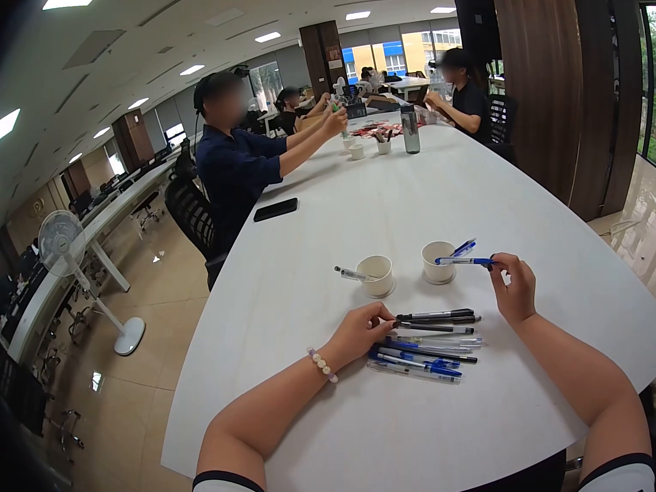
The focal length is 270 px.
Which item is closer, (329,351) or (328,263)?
(329,351)

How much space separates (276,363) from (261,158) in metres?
0.739

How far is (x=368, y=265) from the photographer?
1.661 ft

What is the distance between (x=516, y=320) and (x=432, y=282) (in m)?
0.187

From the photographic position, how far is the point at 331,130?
95.5cm

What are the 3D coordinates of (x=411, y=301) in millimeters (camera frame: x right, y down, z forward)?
(147, 102, 452)

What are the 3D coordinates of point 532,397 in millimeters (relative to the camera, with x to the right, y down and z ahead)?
(265, 218, 235)

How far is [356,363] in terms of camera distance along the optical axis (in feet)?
1.272

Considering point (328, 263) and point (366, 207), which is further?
point (366, 207)

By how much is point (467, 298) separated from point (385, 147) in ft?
2.769

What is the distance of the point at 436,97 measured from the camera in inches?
47.74

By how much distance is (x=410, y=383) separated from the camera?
0.332 metres

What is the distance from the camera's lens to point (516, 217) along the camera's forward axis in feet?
1.634

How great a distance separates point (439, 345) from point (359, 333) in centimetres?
12.6

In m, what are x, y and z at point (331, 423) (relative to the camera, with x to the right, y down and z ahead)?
(-0.005, 0.253, 0.316)

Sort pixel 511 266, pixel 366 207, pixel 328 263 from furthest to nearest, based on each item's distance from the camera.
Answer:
pixel 366 207 → pixel 328 263 → pixel 511 266

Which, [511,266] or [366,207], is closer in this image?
[511,266]

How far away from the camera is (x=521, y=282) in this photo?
0.962 feet

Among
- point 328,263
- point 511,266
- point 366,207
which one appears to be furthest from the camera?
point 366,207

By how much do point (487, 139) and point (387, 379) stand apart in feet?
5.424

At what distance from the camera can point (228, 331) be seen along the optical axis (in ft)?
1.600

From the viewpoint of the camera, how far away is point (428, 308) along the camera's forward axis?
0.425 m

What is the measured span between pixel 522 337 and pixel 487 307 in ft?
0.318
